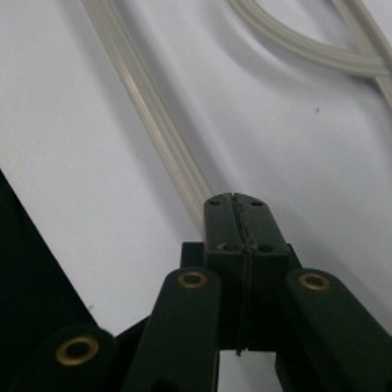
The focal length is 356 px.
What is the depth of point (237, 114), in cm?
15.0
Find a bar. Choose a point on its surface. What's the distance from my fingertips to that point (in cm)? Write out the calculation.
Where the fingertips would meet: pixel (225, 216), depth ≈ 11.2 cm
Bar: pixel (152, 123), depth ≈ 15.2 cm
Forward = object depth − fingertip depth = 15.2 − 11.2 = 4.0 cm
Right of the fingertips ≈ -2.8 cm
Down from the fingertips ≈ -3.8 cm
Straight-line distance = √(forward² + right² + down²) = √(4.0² + (-2.8)² + (-3.8)²) = 6.2 cm
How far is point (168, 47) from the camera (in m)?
0.168
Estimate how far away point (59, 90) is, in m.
0.170
